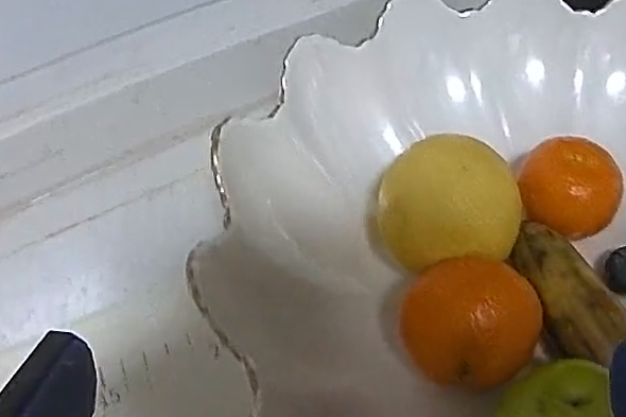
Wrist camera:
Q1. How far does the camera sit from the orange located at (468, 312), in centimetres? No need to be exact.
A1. 20 cm, roughly.

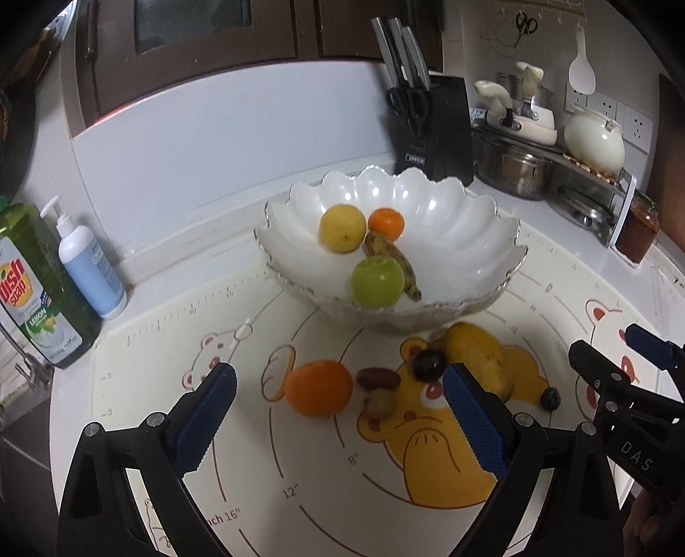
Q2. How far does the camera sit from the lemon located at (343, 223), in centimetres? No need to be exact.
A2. 28 cm, roughly.

